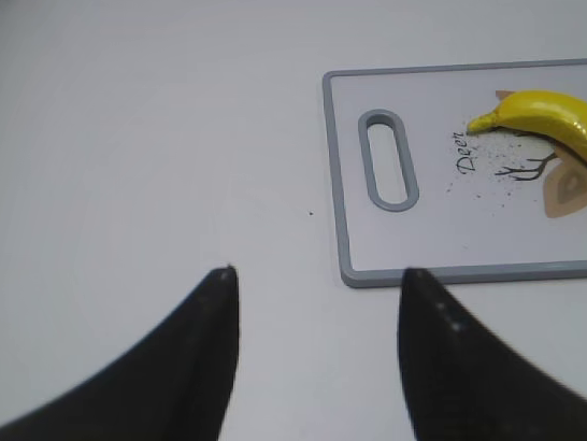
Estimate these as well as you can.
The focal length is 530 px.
is the robot hand on the right or left of the slot handle @ column 389, row 162 in this shot?
left

If the gripper were moved 70 cm forward, would its fingertips pass beyond the board @ column 338, row 184? Reply YES or NO.
YES

right or left: gripper position relative to the board @ column 338, row 184 in the photo?
left

